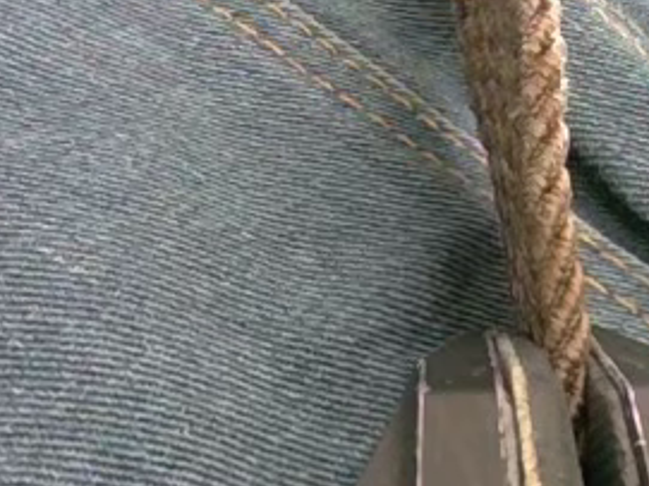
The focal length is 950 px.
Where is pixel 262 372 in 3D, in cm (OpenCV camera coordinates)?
(-0.6, 1.4, 10.1)

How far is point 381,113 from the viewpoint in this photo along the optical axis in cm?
12.7

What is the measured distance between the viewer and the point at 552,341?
0.255 ft

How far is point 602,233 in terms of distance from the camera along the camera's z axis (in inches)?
4.62

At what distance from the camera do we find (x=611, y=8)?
0.453 feet

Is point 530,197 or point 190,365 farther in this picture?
point 190,365

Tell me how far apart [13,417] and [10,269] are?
0.057ft

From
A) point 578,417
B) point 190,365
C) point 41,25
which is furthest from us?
point 41,25

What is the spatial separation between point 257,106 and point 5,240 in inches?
1.40

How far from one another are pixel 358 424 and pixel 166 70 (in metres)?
0.053

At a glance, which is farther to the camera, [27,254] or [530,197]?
[27,254]

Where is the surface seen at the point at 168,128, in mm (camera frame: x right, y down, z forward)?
(-18, -13, 120)

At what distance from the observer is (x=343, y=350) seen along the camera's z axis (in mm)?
105

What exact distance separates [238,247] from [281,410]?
0.021 metres

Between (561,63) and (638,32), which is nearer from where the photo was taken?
(561,63)

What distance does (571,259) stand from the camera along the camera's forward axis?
0.257 feet

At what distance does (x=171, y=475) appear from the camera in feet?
0.303

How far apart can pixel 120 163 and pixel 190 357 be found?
1.06 inches

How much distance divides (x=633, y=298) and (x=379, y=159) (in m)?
0.037

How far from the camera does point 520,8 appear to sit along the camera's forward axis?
78 mm

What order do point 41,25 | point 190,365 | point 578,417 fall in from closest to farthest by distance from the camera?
point 578,417
point 190,365
point 41,25

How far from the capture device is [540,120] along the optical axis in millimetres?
78

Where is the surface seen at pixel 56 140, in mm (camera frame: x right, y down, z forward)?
(-30, -11, 116)
